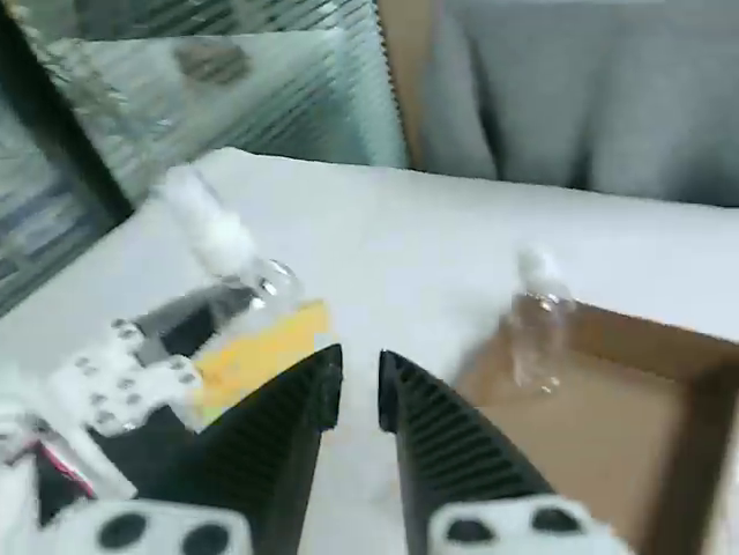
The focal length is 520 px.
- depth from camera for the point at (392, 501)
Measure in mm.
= 354
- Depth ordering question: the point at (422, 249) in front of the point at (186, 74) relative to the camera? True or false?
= True
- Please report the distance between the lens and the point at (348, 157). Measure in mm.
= 1118
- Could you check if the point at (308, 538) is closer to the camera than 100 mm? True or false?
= False
